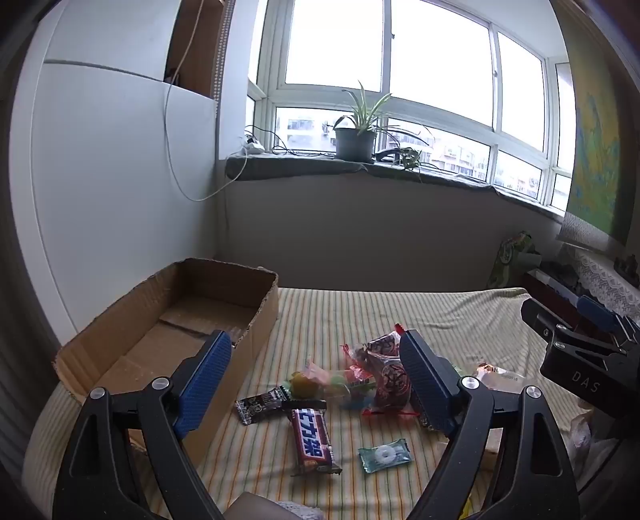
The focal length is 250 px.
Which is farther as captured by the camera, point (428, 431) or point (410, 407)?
point (410, 407)

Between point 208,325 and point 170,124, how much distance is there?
17.42 inches

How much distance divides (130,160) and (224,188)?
0.433 meters

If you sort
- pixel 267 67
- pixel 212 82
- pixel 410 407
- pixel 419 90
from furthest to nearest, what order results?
pixel 419 90
pixel 267 67
pixel 212 82
pixel 410 407

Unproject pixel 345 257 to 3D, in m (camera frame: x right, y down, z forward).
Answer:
(0.102, -0.030, 0.832)

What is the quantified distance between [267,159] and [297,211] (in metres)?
0.194

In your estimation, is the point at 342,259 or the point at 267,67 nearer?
the point at 342,259

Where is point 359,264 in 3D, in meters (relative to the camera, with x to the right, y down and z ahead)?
(0.151, -0.004, 0.844)

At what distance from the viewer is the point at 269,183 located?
73.6 cm

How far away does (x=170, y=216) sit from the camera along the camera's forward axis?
48.9 centimetres

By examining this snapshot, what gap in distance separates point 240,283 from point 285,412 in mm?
189

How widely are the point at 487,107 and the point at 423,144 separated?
0.690 m

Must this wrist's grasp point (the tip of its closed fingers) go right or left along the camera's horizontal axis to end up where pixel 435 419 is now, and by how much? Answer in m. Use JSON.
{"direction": "right", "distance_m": 0.041}

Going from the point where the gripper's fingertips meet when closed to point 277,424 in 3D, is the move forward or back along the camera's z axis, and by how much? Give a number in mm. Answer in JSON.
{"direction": "forward", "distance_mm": 61}

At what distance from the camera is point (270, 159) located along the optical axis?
706mm

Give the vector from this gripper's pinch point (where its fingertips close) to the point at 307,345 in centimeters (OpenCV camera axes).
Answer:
(-0.9, 6.2, 16.2)

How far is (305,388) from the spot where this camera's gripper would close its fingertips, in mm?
125

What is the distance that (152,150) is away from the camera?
0.372 metres

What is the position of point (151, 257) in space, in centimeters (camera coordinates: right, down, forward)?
(-33.9, -1.7, 42.8)

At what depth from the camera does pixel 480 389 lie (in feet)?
0.202

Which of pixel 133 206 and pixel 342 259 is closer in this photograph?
pixel 133 206

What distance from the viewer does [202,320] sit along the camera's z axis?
305mm

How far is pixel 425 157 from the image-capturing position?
1404mm

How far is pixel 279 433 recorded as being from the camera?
7.17 inches

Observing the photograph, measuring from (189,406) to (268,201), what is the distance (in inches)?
29.43

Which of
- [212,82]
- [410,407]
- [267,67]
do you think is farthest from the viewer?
[267,67]

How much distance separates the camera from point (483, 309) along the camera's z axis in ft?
1.211
